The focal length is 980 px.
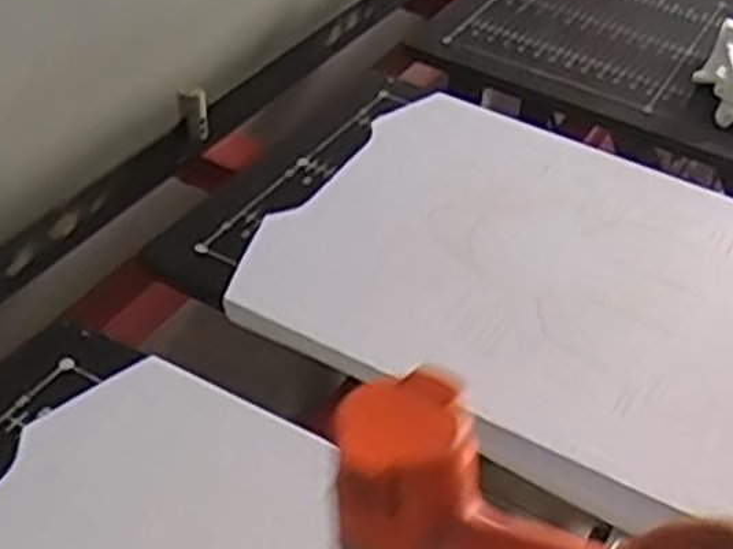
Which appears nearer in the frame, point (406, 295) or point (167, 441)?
point (167, 441)

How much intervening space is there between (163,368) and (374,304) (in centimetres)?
17.9

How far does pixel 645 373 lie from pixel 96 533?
0.439 metres

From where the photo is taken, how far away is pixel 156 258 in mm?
841

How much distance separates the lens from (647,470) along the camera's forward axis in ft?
2.324

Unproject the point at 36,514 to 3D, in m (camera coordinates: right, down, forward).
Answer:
(-0.219, 0.160, 0.664)

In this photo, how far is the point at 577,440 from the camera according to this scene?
721 millimetres

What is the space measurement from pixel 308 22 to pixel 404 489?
3.083 feet

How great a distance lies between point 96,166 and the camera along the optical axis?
1098mm

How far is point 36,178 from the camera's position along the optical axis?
1038mm

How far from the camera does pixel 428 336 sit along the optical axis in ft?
2.612

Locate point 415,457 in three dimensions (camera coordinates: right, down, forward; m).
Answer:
(0.021, 0.077, 0.411)

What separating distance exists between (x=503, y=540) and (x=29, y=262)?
537mm

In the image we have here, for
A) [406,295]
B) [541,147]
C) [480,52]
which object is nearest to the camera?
[406,295]

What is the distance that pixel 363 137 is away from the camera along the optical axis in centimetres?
100.6

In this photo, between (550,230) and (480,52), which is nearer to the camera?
(550,230)

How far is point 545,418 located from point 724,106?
0.549 meters

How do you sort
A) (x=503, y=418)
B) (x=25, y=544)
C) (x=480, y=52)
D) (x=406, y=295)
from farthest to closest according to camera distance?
(x=480, y=52)
(x=406, y=295)
(x=503, y=418)
(x=25, y=544)

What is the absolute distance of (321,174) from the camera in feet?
3.162

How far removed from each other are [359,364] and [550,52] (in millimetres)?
595

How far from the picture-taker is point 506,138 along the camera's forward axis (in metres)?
1.023

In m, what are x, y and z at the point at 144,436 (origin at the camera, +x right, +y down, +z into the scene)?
(-0.159, 0.116, 0.712)

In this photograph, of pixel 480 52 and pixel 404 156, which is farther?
pixel 480 52
